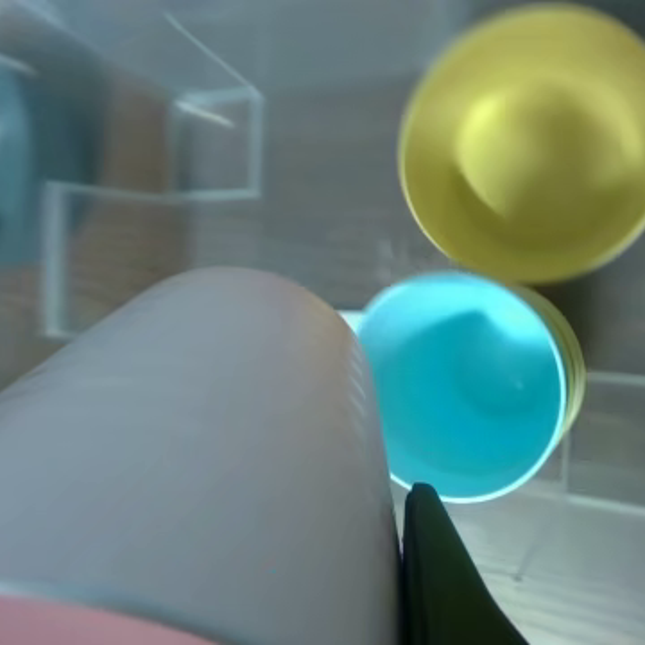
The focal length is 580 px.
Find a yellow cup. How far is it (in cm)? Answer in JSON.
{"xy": [540, 133], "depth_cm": 29.3}
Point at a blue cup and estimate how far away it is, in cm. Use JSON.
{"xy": [468, 364], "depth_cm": 26.4}
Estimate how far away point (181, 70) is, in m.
0.376
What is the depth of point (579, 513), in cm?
31.4
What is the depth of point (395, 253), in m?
0.351
